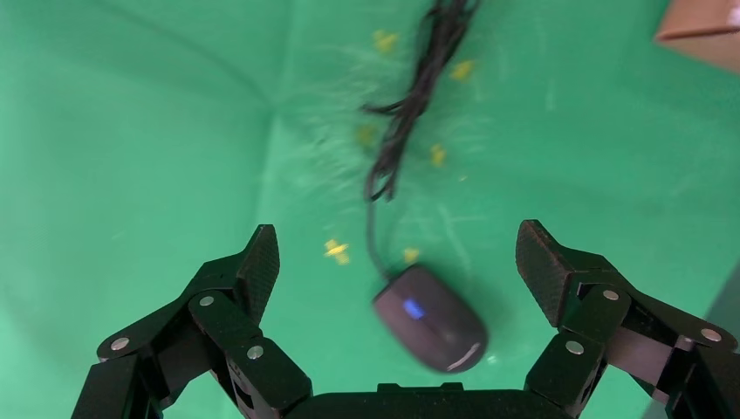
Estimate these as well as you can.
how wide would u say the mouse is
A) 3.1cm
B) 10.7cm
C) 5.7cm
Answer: C)
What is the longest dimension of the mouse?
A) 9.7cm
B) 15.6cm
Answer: A)
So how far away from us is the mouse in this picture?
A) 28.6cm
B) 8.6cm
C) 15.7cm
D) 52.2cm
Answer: A)
